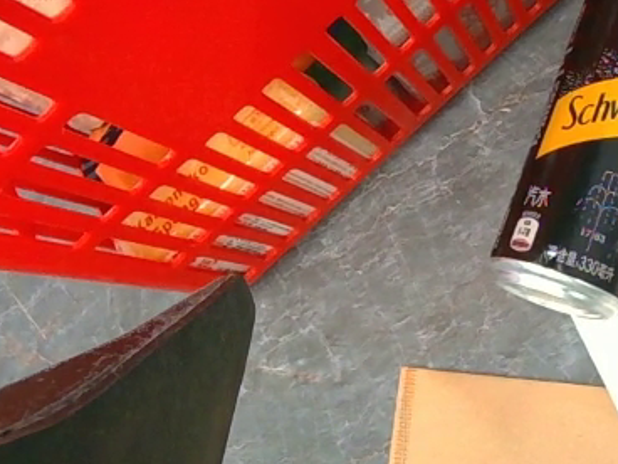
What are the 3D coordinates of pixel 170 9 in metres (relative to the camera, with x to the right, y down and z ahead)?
(-0.040, -0.068, 0.230)

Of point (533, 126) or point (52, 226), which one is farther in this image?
point (533, 126)

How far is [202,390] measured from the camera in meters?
0.13

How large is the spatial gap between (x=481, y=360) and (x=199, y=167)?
14.4 centimetres

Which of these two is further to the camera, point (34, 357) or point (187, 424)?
point (34, 357)

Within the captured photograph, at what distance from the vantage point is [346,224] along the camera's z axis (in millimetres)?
374

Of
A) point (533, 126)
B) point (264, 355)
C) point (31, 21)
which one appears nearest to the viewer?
point (31, 21)

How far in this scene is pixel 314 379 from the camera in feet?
1.17

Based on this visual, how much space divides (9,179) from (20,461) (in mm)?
185

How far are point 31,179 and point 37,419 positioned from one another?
0.18 meters

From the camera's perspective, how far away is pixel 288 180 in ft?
1.09

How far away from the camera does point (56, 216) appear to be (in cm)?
27.5

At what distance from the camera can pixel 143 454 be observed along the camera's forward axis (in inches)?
4.24

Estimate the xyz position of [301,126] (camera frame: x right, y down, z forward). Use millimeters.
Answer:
(-2, -43, 302)

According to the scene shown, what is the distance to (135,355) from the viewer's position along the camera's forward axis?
109 mm

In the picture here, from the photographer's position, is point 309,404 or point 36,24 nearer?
point 36,24

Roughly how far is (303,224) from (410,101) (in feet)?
0.26

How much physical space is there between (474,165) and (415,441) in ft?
0.43

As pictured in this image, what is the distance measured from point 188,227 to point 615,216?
0.586 ft

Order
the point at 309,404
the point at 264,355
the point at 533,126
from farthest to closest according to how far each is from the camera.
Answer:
the point at 264,355 → the point at 309,404 → the point at 533,126

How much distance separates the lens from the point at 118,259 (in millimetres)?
312

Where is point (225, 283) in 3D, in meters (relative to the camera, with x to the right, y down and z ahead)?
(-0.015, 0.010, 0.145)

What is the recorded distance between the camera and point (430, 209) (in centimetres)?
35.0
